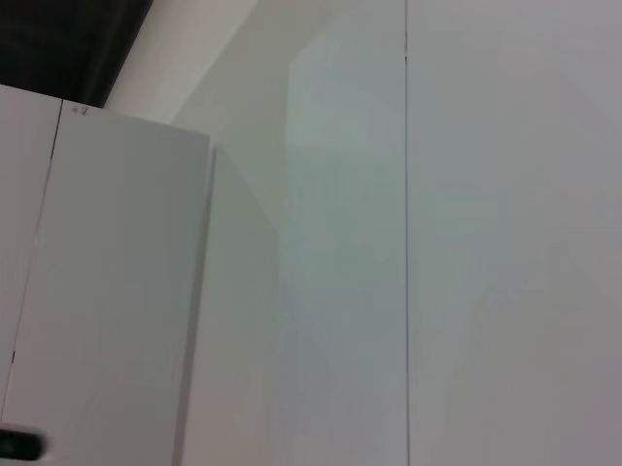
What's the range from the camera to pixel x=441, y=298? Approximately 0.659 m.
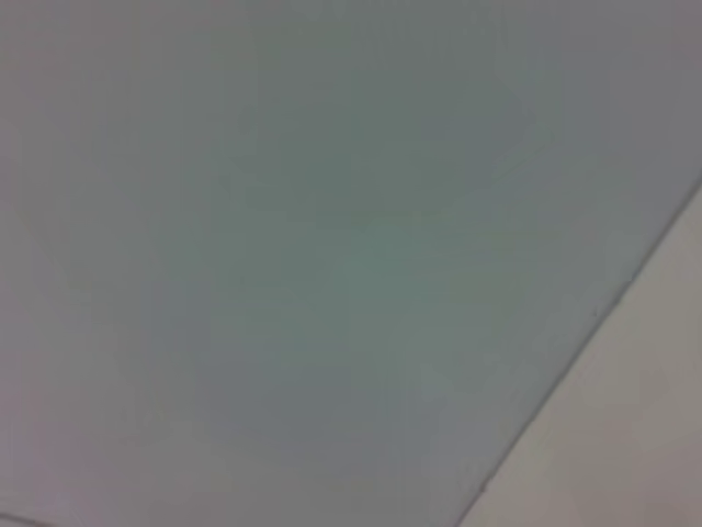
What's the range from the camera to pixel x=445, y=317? Approximately 0.334 m.
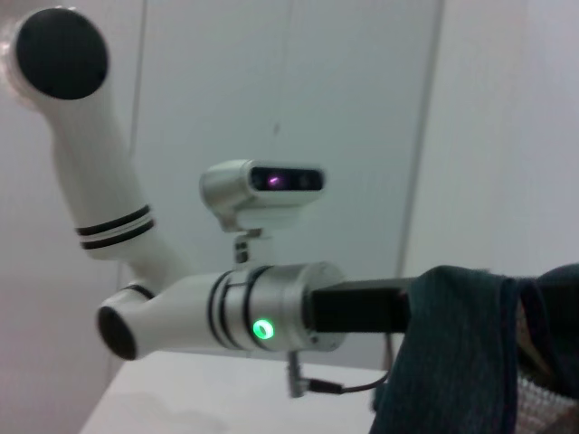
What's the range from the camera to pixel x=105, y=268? Approximately 1.392 m.
